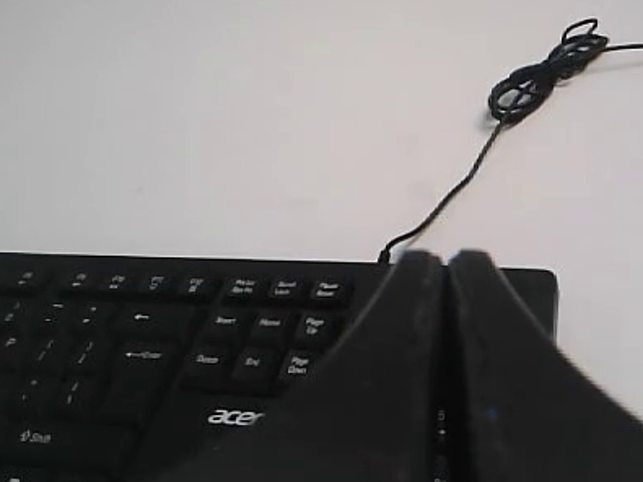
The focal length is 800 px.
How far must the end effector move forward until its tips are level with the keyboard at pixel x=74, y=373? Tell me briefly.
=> Something like 0.171 m.
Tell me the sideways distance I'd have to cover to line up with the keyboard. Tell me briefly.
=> 0.144 m left, more or less.
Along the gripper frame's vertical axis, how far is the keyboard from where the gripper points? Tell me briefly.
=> 0.133 m down relative to the gripper axis.
